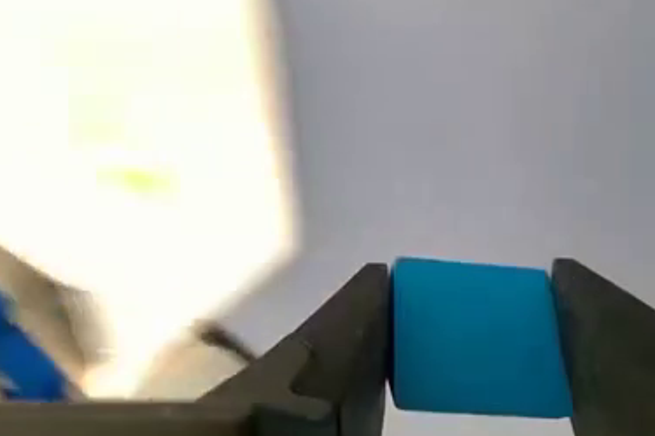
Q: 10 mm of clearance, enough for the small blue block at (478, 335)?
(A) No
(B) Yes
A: A
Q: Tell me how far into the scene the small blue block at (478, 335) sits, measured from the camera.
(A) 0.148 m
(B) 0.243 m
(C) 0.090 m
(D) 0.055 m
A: C
